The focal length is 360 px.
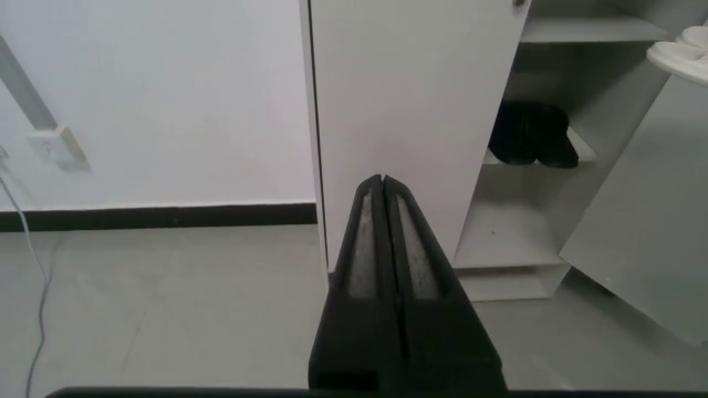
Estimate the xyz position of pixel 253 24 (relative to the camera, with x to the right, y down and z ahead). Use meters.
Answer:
(-0.172, -0.309, 0.624)

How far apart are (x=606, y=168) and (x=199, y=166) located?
2.617 ft

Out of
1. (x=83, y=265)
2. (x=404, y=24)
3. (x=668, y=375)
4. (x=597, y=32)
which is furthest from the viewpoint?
(x=83, y=265)

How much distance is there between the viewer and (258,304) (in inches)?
30.81

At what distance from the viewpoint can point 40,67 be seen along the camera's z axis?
0.654 m

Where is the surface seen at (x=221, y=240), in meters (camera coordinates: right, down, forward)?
(-0.327, 0.095, 0.900)

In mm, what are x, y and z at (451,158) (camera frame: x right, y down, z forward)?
(141, -63, 516)

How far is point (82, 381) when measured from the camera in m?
0.648

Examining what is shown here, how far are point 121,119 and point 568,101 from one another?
88.9 centimetres

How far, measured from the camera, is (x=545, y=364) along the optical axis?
70.2 centimetres

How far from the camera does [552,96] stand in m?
0.737

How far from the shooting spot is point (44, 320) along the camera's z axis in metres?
0.761

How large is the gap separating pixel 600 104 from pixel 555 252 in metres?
0.290

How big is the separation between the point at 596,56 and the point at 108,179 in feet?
3.346

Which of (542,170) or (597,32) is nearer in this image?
(597,32)

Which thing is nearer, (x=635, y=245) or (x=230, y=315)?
(x=635, y=245)

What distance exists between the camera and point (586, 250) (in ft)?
2.134

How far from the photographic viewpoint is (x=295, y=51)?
0.651 metres

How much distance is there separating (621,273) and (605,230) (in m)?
0.082

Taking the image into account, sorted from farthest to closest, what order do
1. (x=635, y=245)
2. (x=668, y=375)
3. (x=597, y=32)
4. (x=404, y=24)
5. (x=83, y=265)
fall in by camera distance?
(x=83, y=265) > (x=668, y=375) > (x=635, y=245) > (x=597, y=32) > (x=404, y=24)

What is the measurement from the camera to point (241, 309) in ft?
2.547

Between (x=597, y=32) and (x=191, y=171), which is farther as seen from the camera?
(x=191, y=171)

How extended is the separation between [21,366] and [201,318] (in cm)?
34.0
